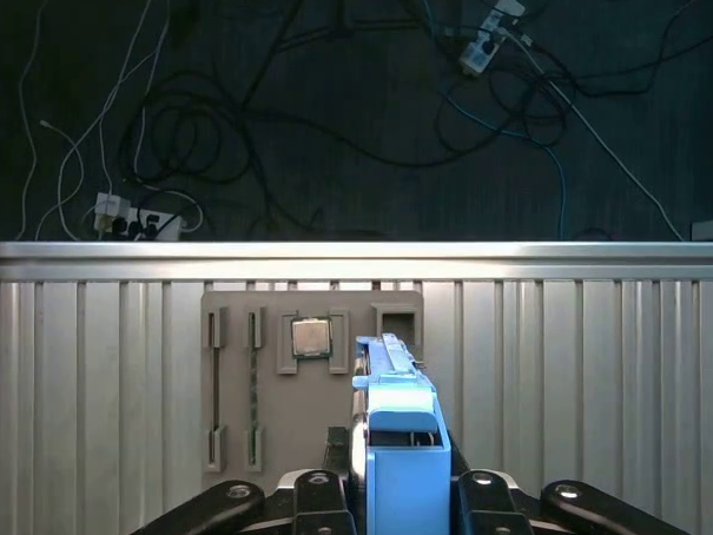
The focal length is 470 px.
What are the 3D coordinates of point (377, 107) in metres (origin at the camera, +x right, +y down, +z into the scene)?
(0.059, -0.442, 1.297)

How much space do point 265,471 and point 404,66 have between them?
46.05 inches

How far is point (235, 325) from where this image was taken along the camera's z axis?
1.418 ft

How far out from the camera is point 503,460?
44.4cm

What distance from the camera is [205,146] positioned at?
1.285m

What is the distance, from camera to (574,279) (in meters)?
0.454

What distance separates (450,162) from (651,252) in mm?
892

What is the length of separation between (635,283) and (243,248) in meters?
0.386

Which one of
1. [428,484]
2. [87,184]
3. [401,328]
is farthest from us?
[87,184]

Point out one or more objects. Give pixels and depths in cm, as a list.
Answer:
- grey fixture plate (310, 394): 43.3 cm
- processor chip (311, 336): 42.4 cm

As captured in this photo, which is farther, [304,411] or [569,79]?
[569,79]

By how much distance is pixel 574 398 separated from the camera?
17.67 inches

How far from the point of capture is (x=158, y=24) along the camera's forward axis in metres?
1.291

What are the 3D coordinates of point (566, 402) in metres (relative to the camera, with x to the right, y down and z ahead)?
(0.205, 0.132, 0.448)

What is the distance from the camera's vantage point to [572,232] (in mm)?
1303

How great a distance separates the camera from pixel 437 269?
0.451 m

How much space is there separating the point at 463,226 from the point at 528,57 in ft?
1.692

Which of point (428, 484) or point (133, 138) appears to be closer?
point (428, 484)
